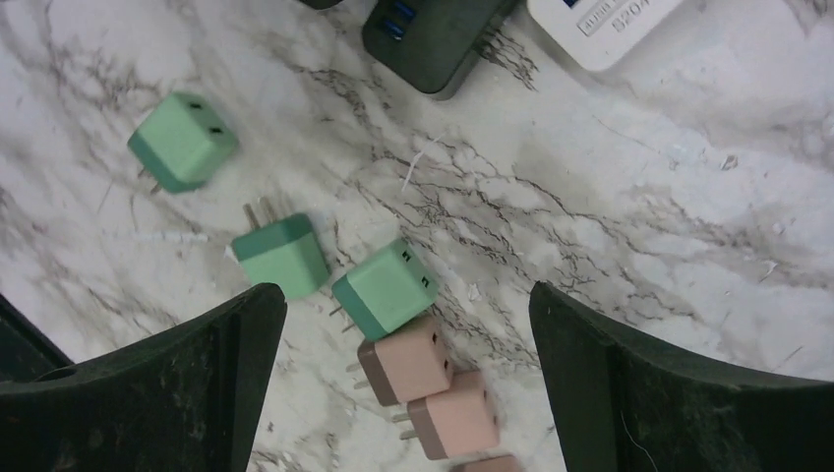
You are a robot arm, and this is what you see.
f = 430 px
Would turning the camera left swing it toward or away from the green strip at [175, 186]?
Toward.
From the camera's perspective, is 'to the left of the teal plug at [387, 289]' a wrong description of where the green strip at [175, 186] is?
No.
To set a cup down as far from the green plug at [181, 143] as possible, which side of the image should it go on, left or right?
Right.
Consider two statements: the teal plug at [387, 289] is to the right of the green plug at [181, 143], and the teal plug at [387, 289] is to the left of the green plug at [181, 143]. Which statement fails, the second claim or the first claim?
The second claim.
